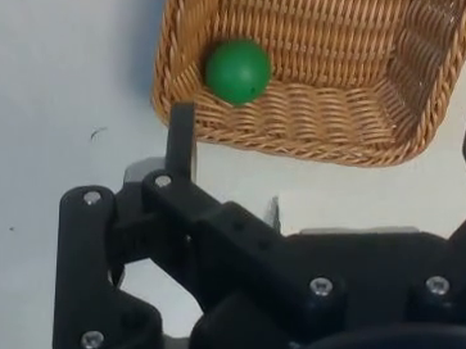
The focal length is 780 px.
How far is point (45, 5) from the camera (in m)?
0.536
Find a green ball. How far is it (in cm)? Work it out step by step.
Pixel: (238, 67)
Edge pixels: (206, 72), (270, 72)
Size in the image = 270 - 206 = 64 px
Physical size ~ 4.3 cm
Depth = focal length * physical size / size in the image = 780 * 4.3 / 64 = 52.4 cm
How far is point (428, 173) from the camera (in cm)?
63.2
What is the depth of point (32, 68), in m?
0.568
